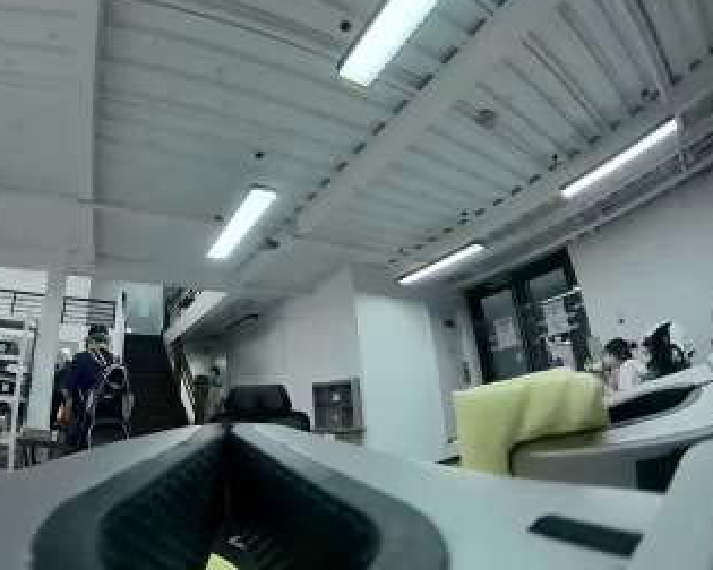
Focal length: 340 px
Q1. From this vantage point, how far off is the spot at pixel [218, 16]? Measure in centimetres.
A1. 132.6 cm

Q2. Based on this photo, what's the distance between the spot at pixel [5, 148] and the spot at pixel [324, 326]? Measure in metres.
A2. 4.207 m

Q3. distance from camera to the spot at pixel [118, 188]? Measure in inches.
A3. 91.9 in

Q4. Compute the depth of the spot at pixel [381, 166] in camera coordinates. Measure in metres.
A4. 2.559 m

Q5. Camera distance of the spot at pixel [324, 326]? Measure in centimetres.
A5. 479.7 cm

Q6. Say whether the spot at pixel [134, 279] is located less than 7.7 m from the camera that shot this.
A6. Yep

